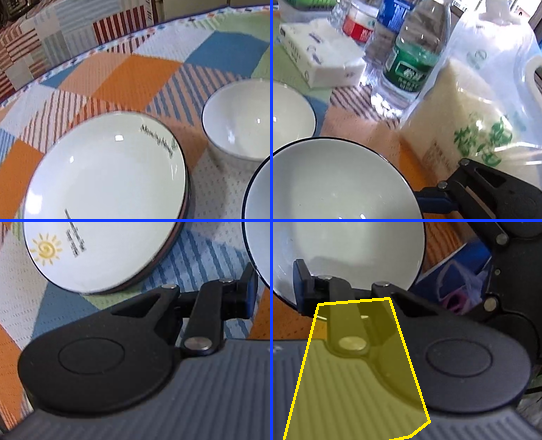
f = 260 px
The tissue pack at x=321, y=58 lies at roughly 32.1 centimeters from the camera.
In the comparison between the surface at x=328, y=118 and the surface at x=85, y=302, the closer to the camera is the surface at x=85, y=302.
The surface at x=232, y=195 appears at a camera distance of 28.2 centimeters.
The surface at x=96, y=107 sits 31.3 centimeters from the camera.
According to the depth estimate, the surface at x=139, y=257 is 21.5 centimeters from the camera.
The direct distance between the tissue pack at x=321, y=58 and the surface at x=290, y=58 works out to 8.7 centimeters.
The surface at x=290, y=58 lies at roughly 38.6 centimeters from the camera.
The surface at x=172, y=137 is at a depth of 24.4 centimeters.
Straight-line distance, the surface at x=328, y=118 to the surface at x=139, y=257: 29.1 centimeters.
